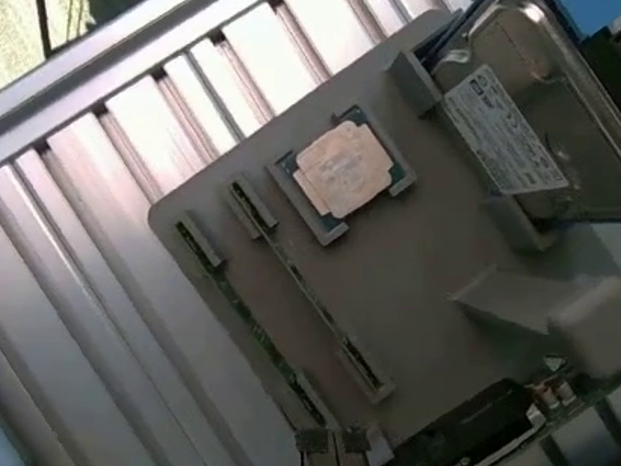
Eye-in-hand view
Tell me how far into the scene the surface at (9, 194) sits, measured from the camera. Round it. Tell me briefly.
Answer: Somewhere near 34 cm.
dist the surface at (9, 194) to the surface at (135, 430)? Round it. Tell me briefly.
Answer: Around 15 cm, point to point.
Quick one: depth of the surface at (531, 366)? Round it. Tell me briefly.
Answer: Close to 35 cm.
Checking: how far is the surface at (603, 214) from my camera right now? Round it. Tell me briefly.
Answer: The surface at (603, 214) sits about 25 cm away.
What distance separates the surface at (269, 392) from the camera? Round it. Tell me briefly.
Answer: Its depth is about 34 cm.
